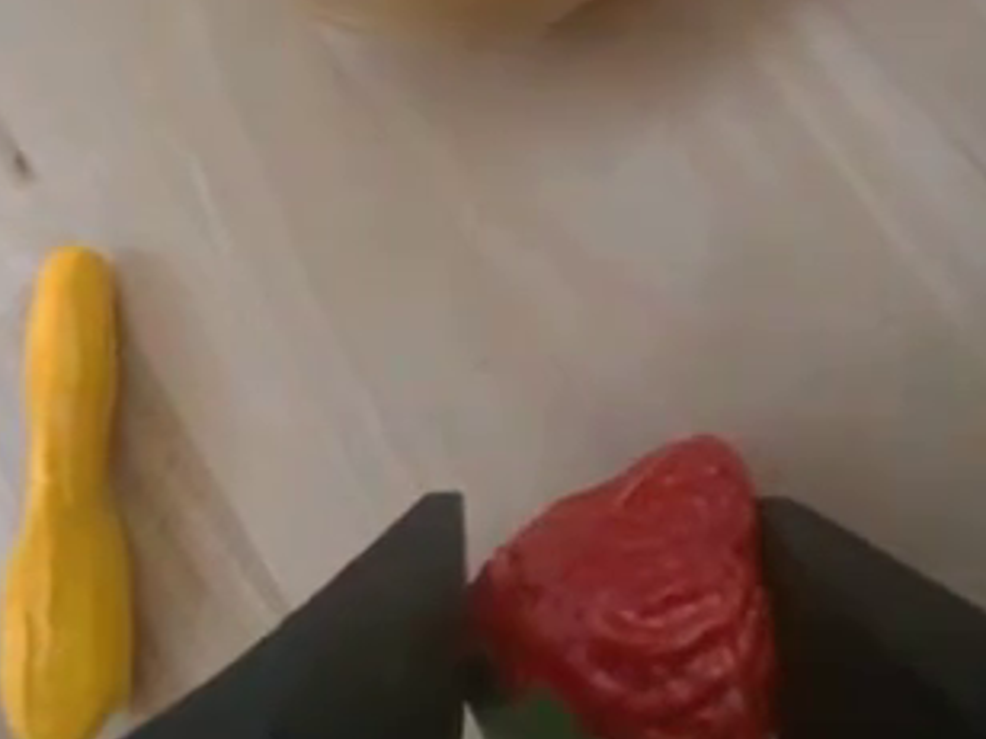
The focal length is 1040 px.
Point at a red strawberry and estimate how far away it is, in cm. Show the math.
Pixel: (619, 593)
Edge pixels: (481, 634), (763, 598)
Apparent span = √((763 − 481)² + (634 − 598)²) = 284 px
True span ≈ 2.4 cm
Distance from the camera = focal length × true span / apparent span = 1040 × 2.4 / 284 = 8.8 cm
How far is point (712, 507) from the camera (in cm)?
9.4
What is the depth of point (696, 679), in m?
0.082
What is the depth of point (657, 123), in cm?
10.4
